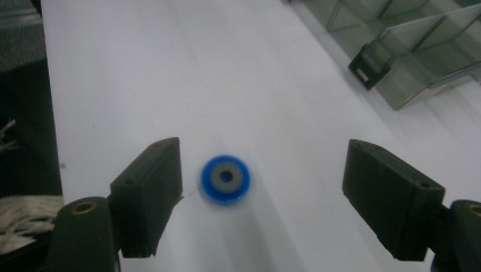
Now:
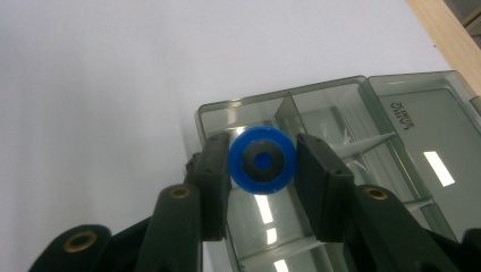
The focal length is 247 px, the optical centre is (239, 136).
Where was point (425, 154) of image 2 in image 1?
out of view
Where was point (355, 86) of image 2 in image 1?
out of view
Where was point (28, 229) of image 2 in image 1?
[182, 16]
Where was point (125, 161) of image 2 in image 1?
out of view
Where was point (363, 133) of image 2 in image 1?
out of view
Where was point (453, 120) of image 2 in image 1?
out of view
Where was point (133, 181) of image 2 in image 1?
out of view
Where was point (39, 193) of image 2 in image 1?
[180, 0]
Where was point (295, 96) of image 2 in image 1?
out of view
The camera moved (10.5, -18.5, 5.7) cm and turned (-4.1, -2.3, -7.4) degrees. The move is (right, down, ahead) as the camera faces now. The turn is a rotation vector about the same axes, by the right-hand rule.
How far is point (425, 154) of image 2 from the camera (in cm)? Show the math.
In image 1: out of view, so can't triangulate
Estimated depth ≈ 21.0 cm
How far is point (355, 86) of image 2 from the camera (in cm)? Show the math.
In image 1: out of view, so can't triangulate
Estimated depth ≈ 19.2 cm
